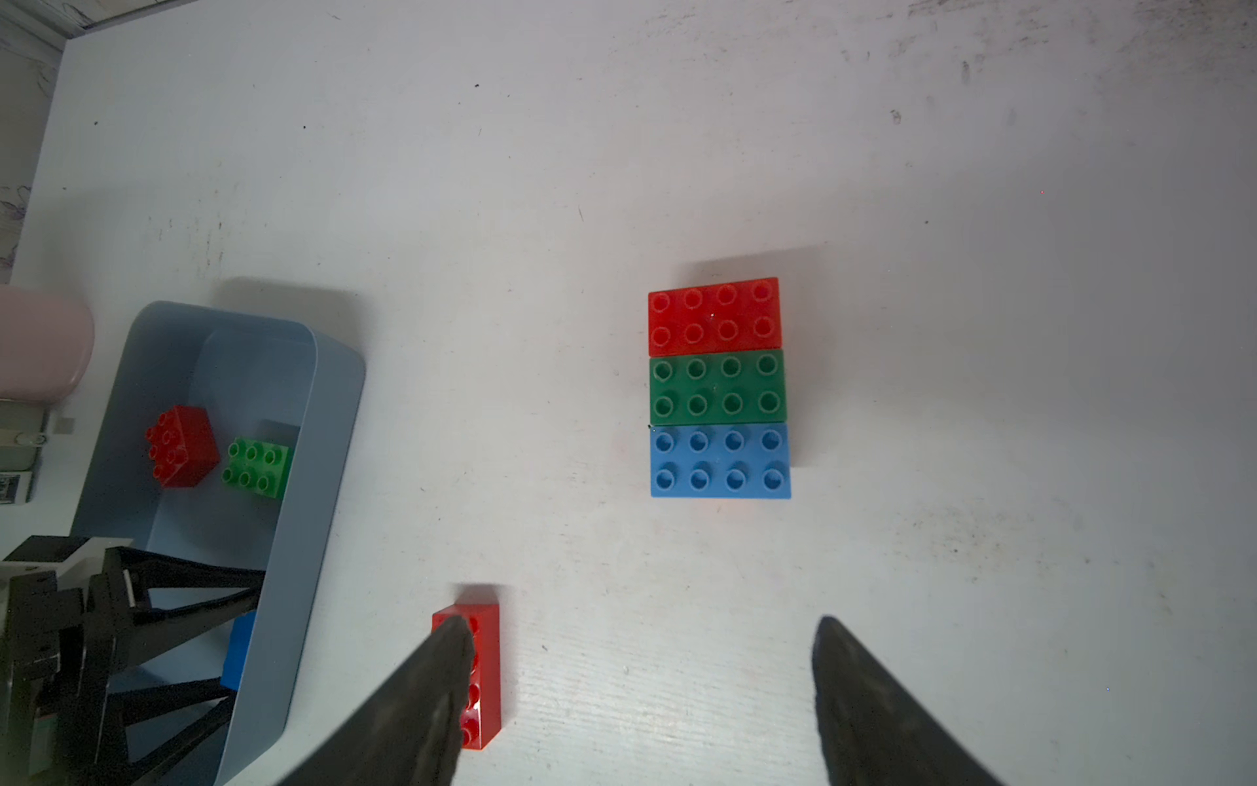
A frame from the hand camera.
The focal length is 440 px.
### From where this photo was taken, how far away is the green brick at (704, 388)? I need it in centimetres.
Close to 20.8 centimetres.

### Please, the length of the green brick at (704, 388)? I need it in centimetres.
Roughly 6.2 centimetres.

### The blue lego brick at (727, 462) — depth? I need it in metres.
It's about 0.201 metres away.

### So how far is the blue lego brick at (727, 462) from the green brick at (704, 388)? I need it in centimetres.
3.4 centimetres or so.

